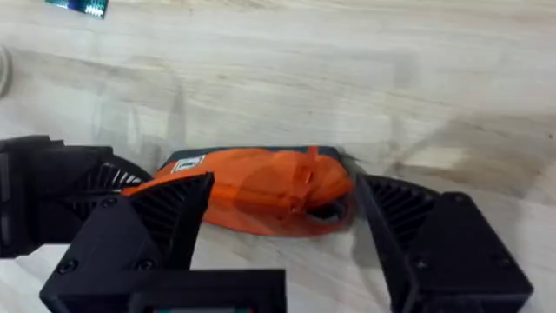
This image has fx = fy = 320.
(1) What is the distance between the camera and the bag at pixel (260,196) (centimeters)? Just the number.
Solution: 24.9
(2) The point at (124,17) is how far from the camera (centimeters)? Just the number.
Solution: 46.1
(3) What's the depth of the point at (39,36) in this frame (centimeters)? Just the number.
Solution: 56.1
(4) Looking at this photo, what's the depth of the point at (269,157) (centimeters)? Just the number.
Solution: 27.5
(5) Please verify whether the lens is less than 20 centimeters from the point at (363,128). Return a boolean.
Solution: false
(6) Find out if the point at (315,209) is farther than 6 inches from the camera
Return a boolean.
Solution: true
